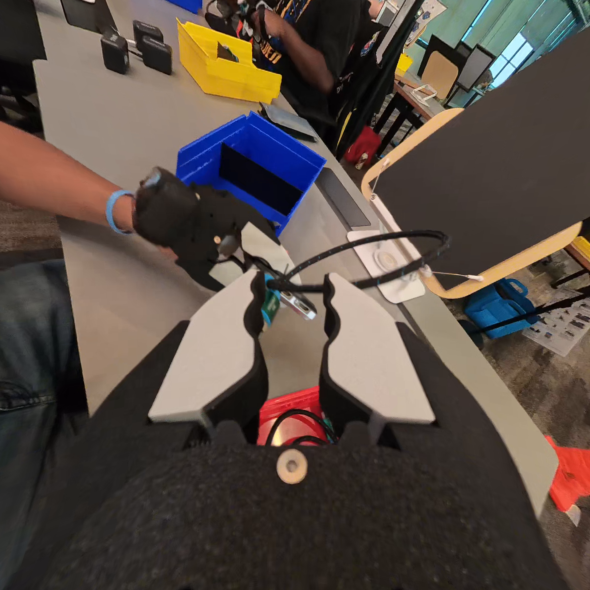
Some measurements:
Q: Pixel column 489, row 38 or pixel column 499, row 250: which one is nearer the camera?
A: Pixel column 499, row 250.
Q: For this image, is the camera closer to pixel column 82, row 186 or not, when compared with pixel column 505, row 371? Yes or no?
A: Yes.
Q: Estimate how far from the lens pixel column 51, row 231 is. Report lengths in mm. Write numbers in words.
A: One thousand thirty-two millimetres.
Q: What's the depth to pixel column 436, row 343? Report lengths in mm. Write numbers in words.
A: Five hundred seventy-four millimetres.
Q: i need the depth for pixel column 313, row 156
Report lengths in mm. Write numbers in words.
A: Five hundred eighty-nine millimetres.
